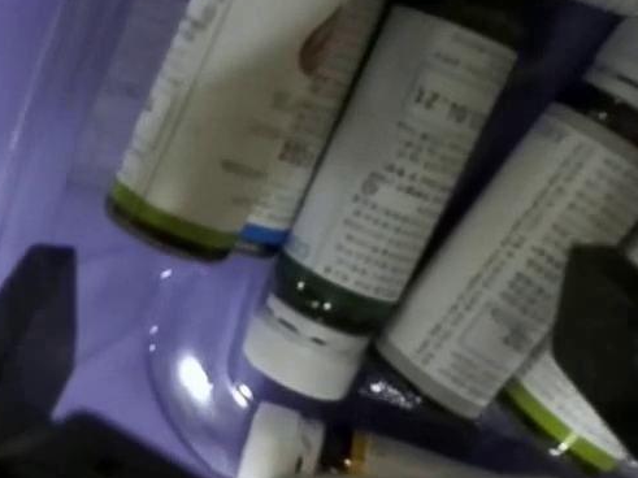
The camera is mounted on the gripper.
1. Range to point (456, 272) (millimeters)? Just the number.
179
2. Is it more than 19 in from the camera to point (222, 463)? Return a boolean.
False
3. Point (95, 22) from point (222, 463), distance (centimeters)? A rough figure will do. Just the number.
10
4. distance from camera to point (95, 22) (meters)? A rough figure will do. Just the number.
0.19
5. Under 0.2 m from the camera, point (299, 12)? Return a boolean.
True
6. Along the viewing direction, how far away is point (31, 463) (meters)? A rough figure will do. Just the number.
0.09
